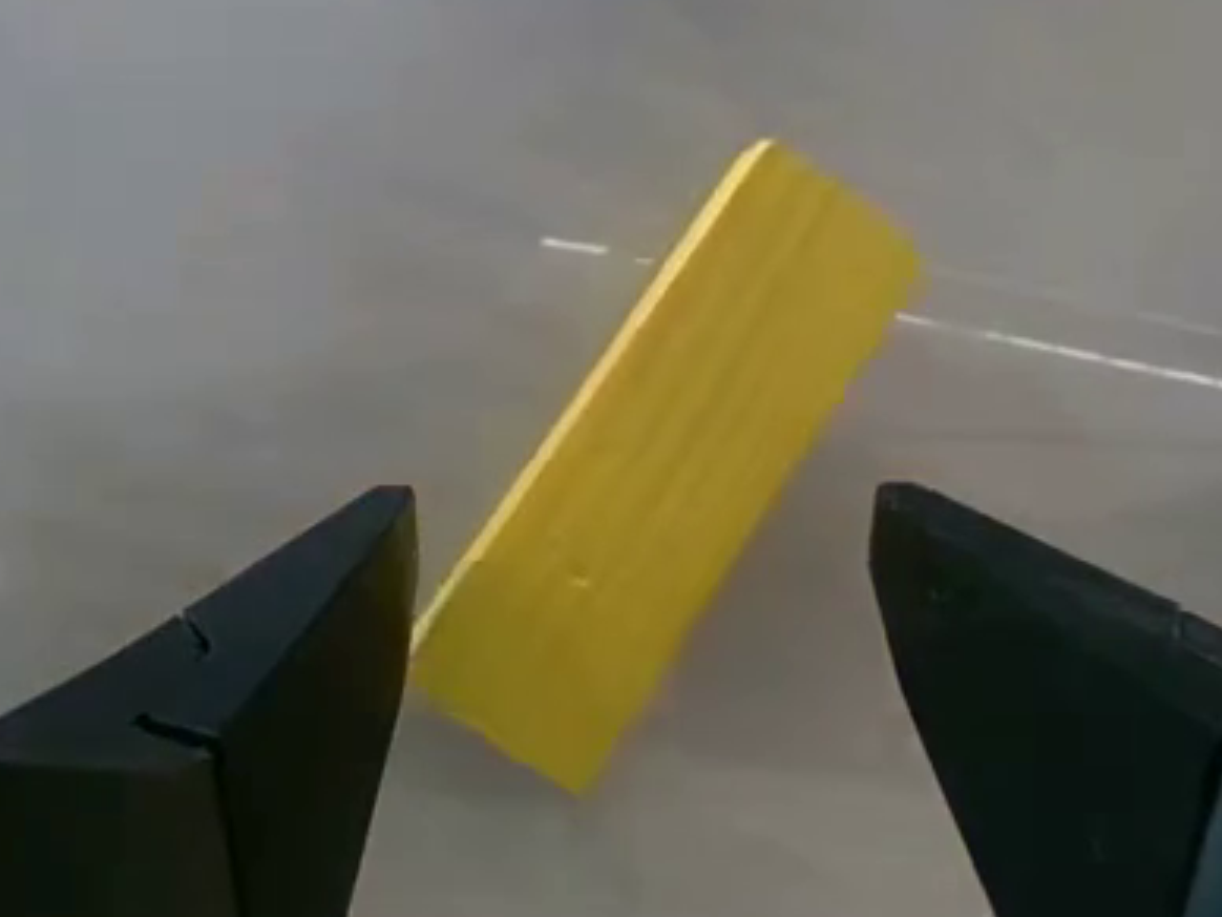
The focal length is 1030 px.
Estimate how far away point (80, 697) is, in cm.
6.3
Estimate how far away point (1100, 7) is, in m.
0.133
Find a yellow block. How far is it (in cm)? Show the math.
Position in the image: (669, 449)
Opposite edges: (572, 398), (758, 527)
Span in the image = √((758 - 572)² + (527 - 398)²) = 226 px
Real span ≈ 2.3 cm
Depth = focal length · real span / span in the image = 1030 · 2.3 / 226 = 10.5 cm
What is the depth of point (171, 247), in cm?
12.4
